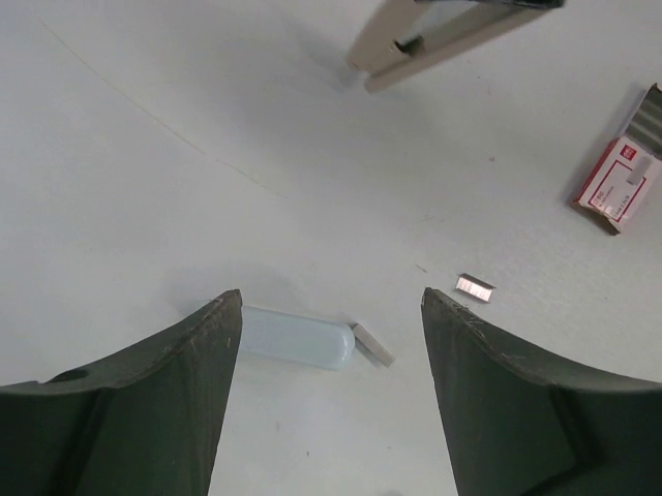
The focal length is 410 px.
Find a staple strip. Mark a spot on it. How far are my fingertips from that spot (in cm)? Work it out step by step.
Where the fingertips would meet: pixel (329, 299), depth: about 14.9 cm
Staple strip: pixel (372, 345), depth: about 28.6 cm
Forward = object depth - fingertip depth = 28.6 - 14.9 = 13.7 cm
Right of the fingertips: about 2.9 cm
Down from the fingertips: about 4.9 cm
Distance = sqrt(forward^2 + right^2 + down^2) = sqrt(13.7^2 + 2.9^2 + 4.9^2) = 14.8 cm
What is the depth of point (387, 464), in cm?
27.2
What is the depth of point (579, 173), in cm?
31.3
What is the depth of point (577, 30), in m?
0.335
